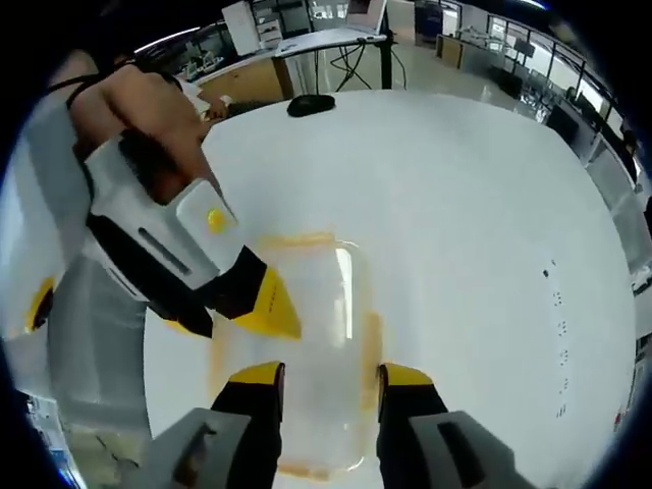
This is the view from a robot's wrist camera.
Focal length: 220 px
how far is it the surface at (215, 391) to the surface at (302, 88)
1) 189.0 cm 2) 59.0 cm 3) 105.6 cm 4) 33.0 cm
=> 1)
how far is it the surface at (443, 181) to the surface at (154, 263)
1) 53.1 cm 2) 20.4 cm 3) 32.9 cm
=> 3)
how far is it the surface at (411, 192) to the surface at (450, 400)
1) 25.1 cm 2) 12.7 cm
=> 1)
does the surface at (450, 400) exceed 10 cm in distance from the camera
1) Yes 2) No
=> 1)
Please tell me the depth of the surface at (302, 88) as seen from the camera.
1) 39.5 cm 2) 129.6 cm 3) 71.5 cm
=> 2)
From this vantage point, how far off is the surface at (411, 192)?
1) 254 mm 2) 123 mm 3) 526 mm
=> 1)
